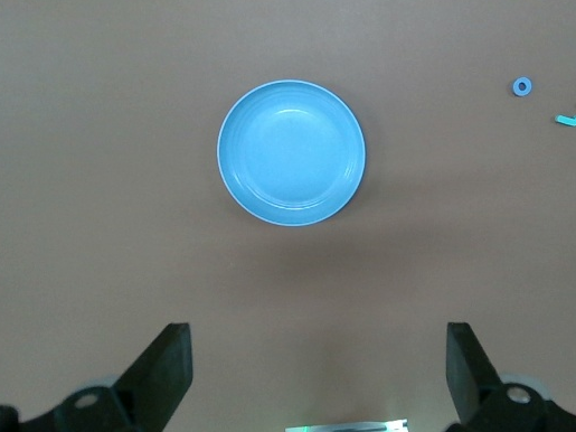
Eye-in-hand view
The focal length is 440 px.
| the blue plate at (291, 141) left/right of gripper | left |
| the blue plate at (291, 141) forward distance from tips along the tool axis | 44 cm |
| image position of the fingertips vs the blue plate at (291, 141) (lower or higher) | lower |
